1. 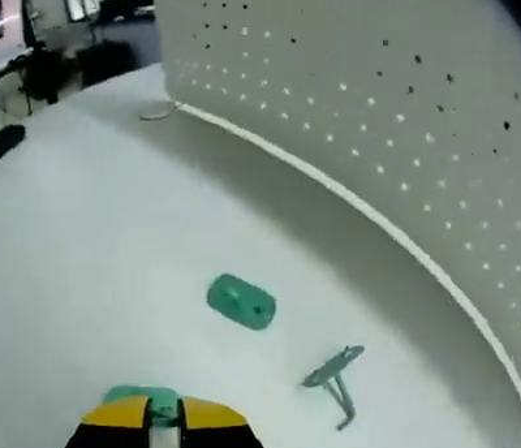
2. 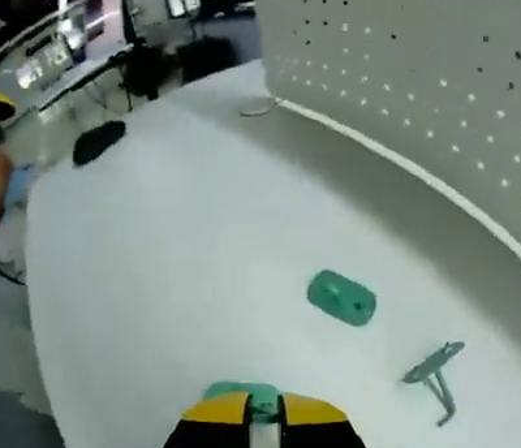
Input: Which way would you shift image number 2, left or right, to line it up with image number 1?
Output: left
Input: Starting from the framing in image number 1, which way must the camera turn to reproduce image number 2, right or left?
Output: left
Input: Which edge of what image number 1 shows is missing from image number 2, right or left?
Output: right
